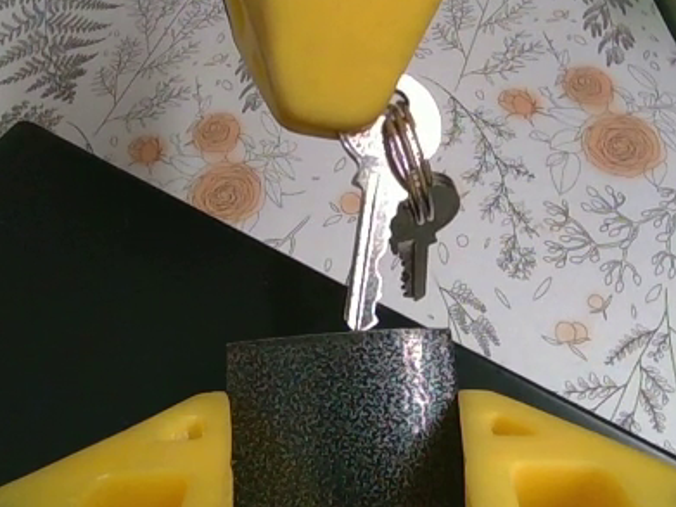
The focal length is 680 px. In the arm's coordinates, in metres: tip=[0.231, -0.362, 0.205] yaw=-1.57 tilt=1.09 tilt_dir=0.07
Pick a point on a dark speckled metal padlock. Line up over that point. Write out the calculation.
Dark speckled metal padlock: at (346, 419)
Spot straight below the gripper: (347, 429)
Error right in the picture ≈ 0.001 m
Error up in the picture ≈ -0.001 m
Picture right, in the arm's axes = (cos(yaw), sin(yaw)) = (cos(-1.57), sin(-1.57)) = (0.001, -1.000)
Picture up, in the arm's axes = (-sin(yaw), cos(yaw)) = (1.000, 0.001)
Move = error right × picture right + error up × picture up = 0.001 × (0.001, -1.000) + (-0.001) × (1.000, 0.001) = (-0.001, -0.001) m
Goal = tip + move = (0.231, -0.362) + (-0.001, -0.001) = (0.230, -0.363) m
Length of the move = √((-0.001)² + (-0.001)²) = 0.001 m
Already lined up (within 0.02 m)? 0.001 < 0.02, so yes
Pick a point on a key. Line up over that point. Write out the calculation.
Key: at (410, 241)
Spot straight below the gripper: (347, 429)
Error right in the picture ≈ 0.011 m
Error up in the picture ≈ 0.031 m
Picture right, in the arm's axes = (cos(yaw), sin(yaw)) = (cos(-1.57), sin(-1.57)) = (0.001, -1.000)
Picture up, in the arm's axes = (-sin(yaw), cos(yaw)) = (1.000, 0.001)
Move = error right × picture right + error up × picture up = 0.011 × (0.001, -1.000) + 0.031 × (1.000, 0.001) = (0.031, -0.011) m
Goal = tip + move = (0.231, -0.362) + (0.031, -0.011) = (0.262, -0.373) m
Length of the move = √(0.031² + (-0.011)²) = 0.033 m
Already lined up (within 0.02 m)? 0.033 ≥ 0.02, so no
